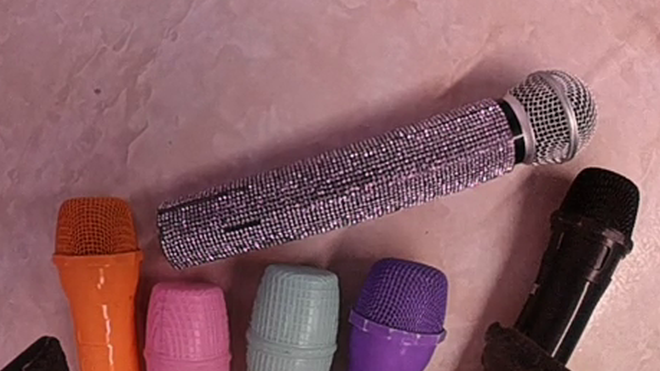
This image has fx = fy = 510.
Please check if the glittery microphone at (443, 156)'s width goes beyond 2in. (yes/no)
No
